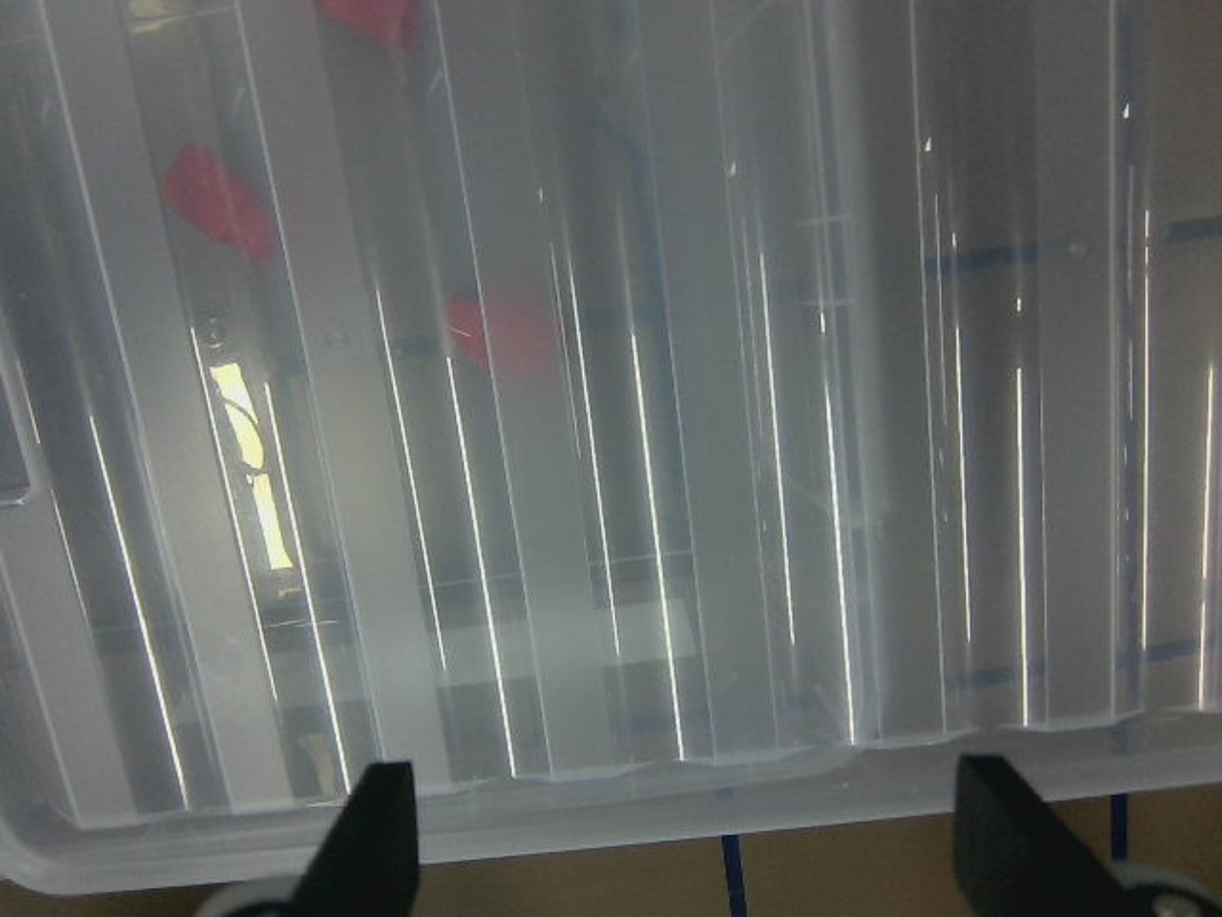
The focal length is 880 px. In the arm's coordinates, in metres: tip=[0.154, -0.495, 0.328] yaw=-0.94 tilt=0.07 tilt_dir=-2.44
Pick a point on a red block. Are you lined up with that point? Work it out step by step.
Red block: pixel (201, 191)
Going straight down, the gripper lands at: (648, 550)
Error right in the picture: about -0.146 m
Error up in the picture: about 0.127 m
Picture right, in the arm's axes = (cos(yaw), sin(yaw)) = (cos(-0.94), sin(-0.94)) = (0.590, -0.808)
Picture up, in the arm's axes = (-sin(yaw), cos(yaw)) = (0.808, 0.590)
Move = error right * picture right + error up * picture up = -0.146 * (0.590, -0.808) + 0.127 * (0.808, 0.590) = (0.016, 0.193) m
Goal = tip + move = (0.154, -0.495) + (0.016, 0.193) = (0.170, -0.302) m
Distance to move = sqrt(0.016^2 + 0.193^2) = 0.194 m
Lined up (within 0.02 m)? 0.194 >= 0.02, so no
